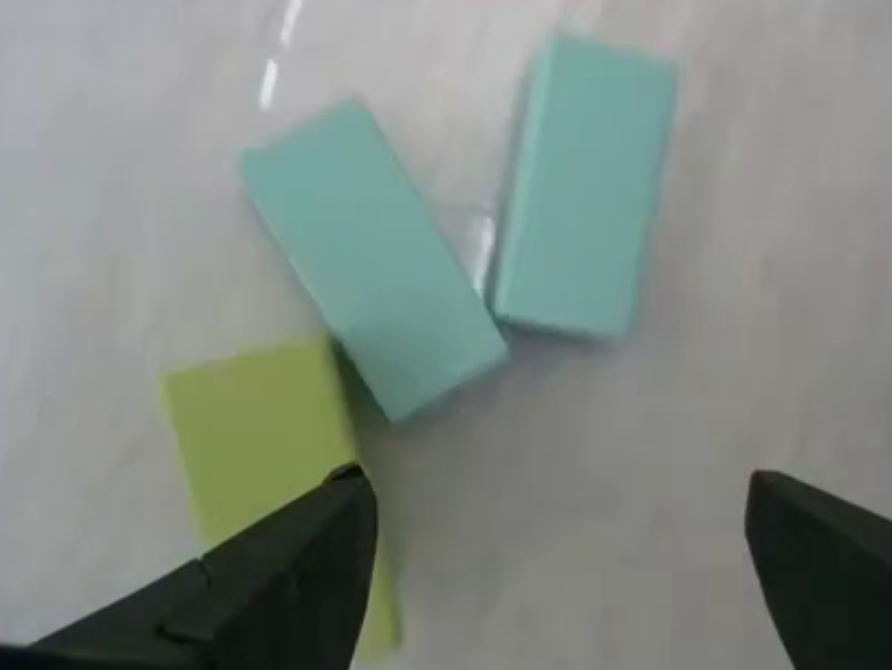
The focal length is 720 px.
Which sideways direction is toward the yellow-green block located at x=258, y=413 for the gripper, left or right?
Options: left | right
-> left
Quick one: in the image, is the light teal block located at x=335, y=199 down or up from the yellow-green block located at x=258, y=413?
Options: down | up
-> up
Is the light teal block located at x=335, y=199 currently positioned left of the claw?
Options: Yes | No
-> Yes
